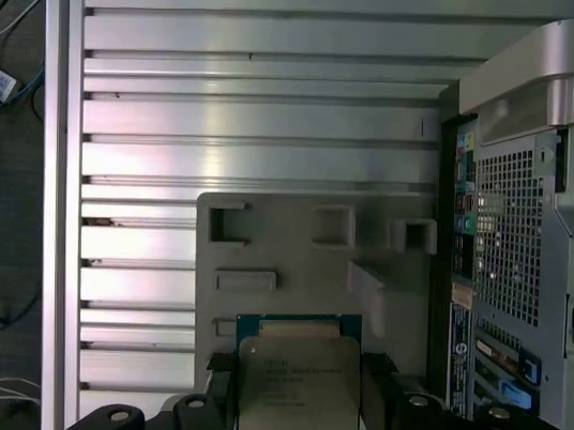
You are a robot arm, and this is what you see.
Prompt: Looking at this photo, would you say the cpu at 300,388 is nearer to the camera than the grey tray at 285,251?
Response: Yes.

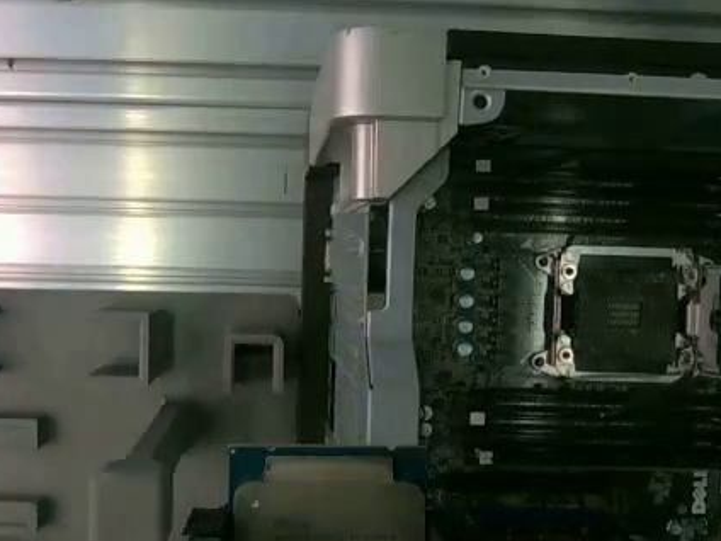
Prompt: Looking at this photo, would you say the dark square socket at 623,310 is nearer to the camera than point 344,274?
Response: No.

